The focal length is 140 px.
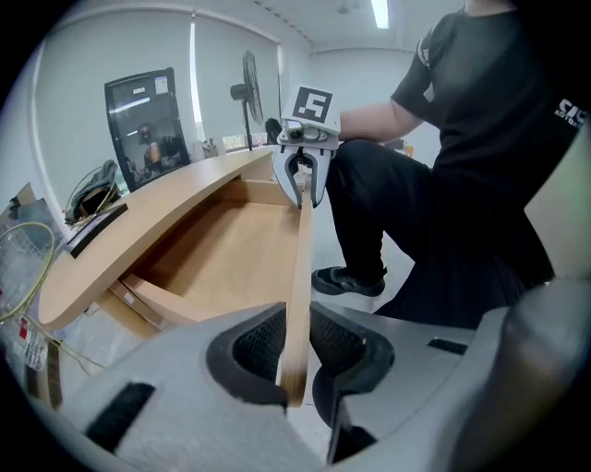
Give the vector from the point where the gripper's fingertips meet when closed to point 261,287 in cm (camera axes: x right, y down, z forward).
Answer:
(-5.0, 1.2, 5.4)

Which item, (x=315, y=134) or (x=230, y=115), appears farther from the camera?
(x=230, y=115)

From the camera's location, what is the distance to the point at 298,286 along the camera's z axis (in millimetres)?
113

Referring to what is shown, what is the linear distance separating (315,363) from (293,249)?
0.43 m

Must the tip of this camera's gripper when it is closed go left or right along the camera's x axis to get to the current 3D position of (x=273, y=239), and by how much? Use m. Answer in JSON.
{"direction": "left", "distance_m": 0.045}

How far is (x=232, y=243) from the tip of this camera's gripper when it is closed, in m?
0.16

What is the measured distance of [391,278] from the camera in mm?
587

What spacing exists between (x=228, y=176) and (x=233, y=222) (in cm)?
10.8

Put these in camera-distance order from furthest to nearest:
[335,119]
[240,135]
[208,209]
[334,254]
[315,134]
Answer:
[240,135] → [334,254] → [208,209] → [315,134] → [335,119]

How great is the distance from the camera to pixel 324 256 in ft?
2.34

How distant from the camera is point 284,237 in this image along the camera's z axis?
0.24 m

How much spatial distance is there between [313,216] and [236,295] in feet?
3.02

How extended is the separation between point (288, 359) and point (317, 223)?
2.952ft

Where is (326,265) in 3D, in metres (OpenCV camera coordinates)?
(0.154, 0.150, 0.672)

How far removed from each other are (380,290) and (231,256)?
0.60 meters

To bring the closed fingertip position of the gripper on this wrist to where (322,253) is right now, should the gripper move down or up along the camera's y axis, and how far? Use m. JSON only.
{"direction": "down", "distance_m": 0.045}

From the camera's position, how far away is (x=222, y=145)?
1.45 meters

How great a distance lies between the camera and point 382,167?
261 mm

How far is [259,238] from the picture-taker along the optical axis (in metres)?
0.24

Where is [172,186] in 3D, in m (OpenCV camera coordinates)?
(-0.299, -0.118, 0.263)

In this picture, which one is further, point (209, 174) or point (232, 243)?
point (209, 174)

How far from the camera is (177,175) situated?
389 mm

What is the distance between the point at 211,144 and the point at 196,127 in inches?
12.71

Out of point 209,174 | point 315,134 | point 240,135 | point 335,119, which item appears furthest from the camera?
point 240,135

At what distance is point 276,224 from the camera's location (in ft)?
0.89

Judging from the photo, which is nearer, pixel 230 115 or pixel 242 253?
pixel 242 253

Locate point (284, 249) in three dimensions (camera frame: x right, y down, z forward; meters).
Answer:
(-0.017, 0.023, 0.220)
